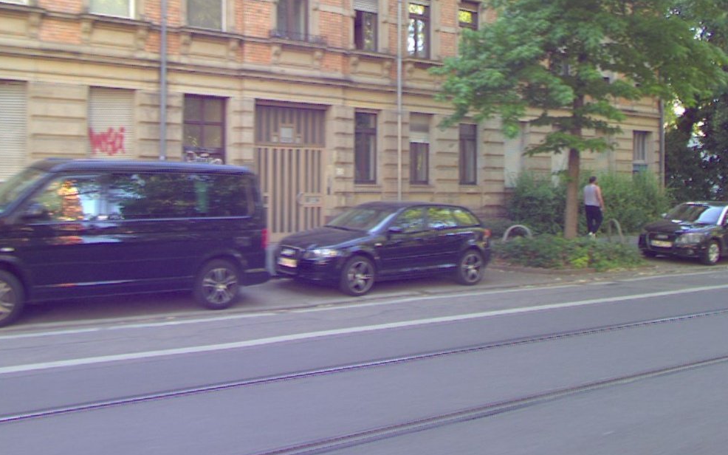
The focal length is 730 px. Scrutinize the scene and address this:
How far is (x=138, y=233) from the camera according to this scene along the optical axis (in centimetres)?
927

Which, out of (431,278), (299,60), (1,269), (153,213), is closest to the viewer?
(1,269)

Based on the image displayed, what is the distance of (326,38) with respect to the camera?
19.2 metres

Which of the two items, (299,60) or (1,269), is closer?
(1,269)

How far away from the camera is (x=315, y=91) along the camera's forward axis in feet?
62.3

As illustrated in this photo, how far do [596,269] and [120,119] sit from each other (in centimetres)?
1073

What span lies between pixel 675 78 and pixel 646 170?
11.3 meters

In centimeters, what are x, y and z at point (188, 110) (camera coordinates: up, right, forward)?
(308, -484, 1943)

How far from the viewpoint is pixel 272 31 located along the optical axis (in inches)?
700

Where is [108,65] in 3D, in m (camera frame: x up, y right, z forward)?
(3.48, -5.74, 15.62)

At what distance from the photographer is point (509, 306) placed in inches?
380

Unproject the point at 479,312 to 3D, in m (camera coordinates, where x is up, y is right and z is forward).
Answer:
(-0.97, 1.37, 9.12)

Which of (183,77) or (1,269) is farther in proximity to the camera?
(183,77)

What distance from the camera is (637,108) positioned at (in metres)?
28.1

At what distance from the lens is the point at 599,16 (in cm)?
1502

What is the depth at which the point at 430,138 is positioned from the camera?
2189 cm

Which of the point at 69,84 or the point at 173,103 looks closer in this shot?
the point at 69,84

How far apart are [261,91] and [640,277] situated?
9.58 m

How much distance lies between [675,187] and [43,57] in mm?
26041

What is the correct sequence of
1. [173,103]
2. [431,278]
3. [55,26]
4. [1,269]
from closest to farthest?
[1,269]
[431,278]
[55,26]
[173,103]

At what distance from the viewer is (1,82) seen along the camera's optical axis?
14456 millimetres

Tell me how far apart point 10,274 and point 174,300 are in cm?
236

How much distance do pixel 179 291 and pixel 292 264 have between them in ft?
6.40
